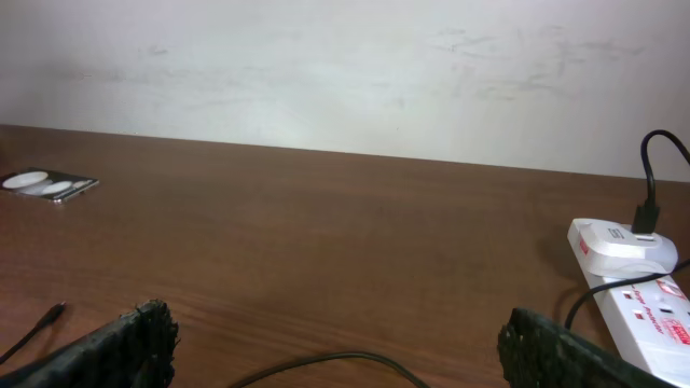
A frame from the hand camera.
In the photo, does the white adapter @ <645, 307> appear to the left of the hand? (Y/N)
N
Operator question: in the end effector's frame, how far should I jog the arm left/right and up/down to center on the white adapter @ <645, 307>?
24.6 centimeters to the right and 13.1 centimeters down
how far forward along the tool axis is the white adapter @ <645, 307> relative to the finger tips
14.8 centimeters
